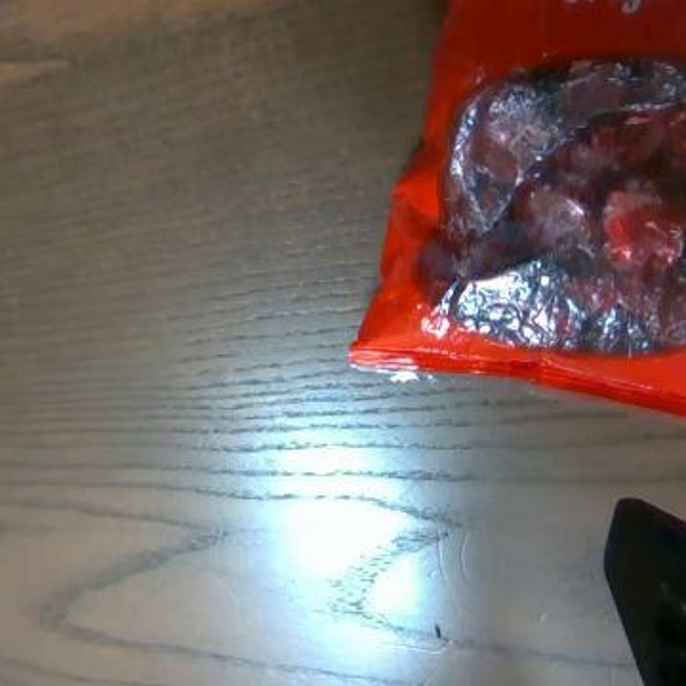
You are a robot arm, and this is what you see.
tcp to the red snack bag @ [612, 187] along the approach axis, how far
(in inches) Round it.
3

Do I correct left or right to get aligned with the red snack bag @ [612, 187]?
right

